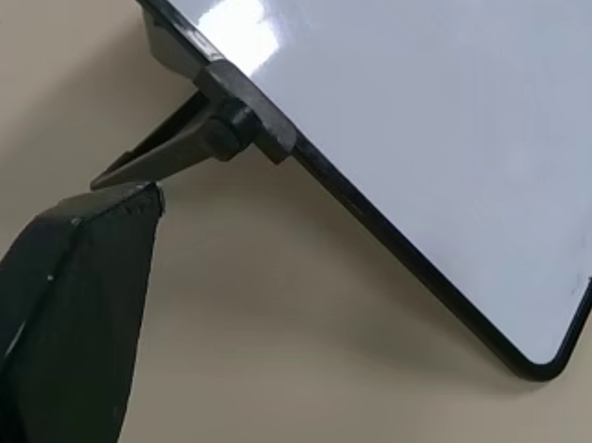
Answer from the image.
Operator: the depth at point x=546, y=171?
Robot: Relative to the camera, point x=546, y=171 sits at a depth of 24 cm.
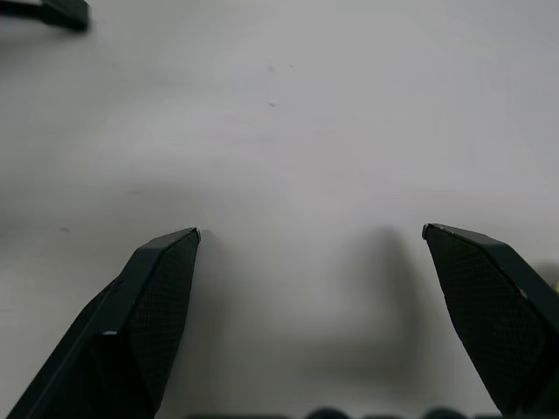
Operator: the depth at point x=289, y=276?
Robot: Relative to the camera, point x=289, y=276 sits at a depth of 10 cm.
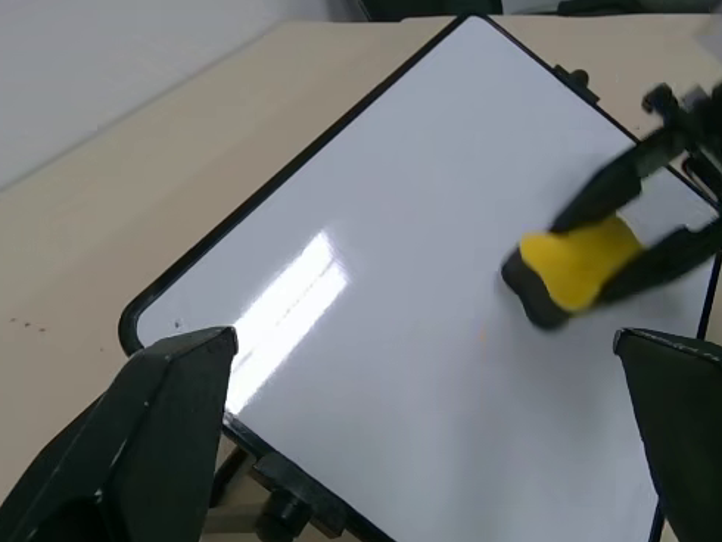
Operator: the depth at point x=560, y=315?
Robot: Relative to the camera, point x=560, y=315 sits at a depth of 23 cm.
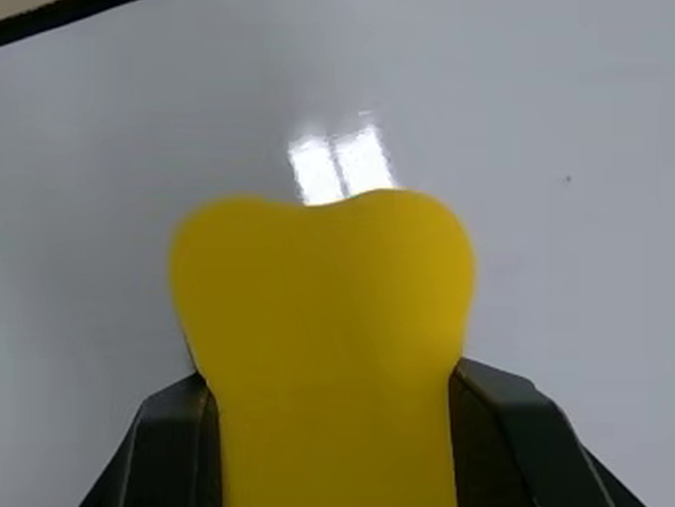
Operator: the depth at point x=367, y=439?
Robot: Relative to the camera, point x=367, y=439 sits at a depth of 9 cm.
